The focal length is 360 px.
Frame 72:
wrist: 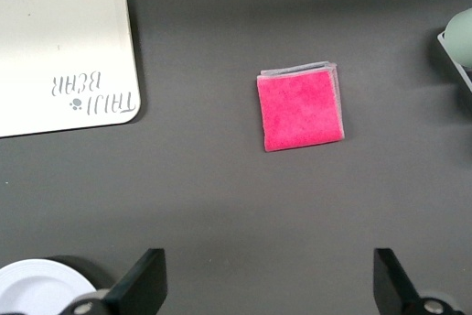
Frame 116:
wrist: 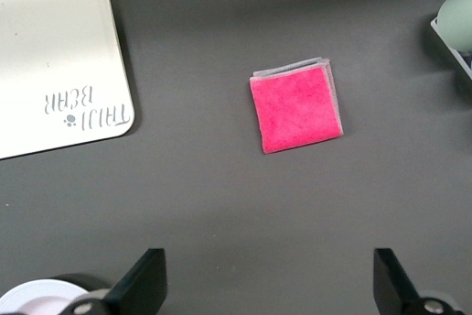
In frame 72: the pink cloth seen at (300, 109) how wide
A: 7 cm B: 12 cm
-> B
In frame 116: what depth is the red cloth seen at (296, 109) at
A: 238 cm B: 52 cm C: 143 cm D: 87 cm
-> B
